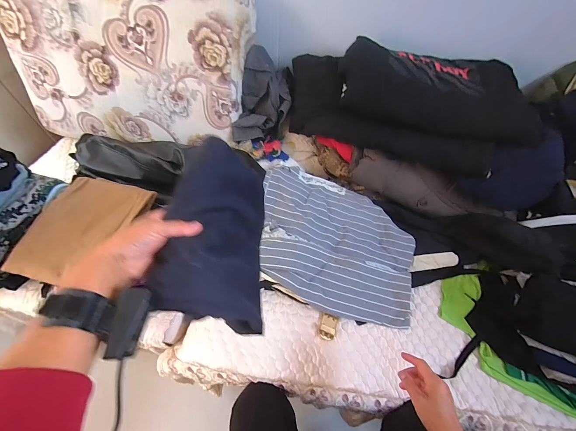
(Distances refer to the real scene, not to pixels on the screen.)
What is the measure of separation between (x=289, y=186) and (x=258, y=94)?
31.8cm

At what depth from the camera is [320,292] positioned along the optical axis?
24.89 inches

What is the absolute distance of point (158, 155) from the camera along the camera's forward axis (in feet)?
2.370

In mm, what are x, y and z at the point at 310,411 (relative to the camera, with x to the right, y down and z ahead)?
(76, 649, 817)

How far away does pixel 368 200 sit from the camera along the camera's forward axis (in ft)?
2.511

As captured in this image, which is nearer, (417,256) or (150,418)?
(417,256)

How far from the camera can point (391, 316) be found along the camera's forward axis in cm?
62.7

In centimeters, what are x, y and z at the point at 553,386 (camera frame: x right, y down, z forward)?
(58.5, 37.7, 54.4)

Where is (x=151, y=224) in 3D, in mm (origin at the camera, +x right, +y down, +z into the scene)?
(-165, 10, 297)

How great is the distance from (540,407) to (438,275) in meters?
0.321

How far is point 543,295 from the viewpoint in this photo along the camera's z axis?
56.4cm

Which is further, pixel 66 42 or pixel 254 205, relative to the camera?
pixel 66 42

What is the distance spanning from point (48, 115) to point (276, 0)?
0.849 metres

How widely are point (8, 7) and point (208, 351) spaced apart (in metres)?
1.066

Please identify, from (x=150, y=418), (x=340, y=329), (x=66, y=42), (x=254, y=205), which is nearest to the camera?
(x=254, y=205)

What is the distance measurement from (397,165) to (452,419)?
557 millimetres

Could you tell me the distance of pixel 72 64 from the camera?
2.353 feet

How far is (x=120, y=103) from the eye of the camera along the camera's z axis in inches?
29.89

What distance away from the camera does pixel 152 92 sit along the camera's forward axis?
2.394 ft

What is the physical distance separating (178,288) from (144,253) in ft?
0.192

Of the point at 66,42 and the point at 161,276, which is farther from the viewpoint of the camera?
the point at 66,42

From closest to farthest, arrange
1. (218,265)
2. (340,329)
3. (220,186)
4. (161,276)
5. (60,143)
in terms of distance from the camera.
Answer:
(161,276) < (218,265) < (220,186) < (340,329) < (60,143)

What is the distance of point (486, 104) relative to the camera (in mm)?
624
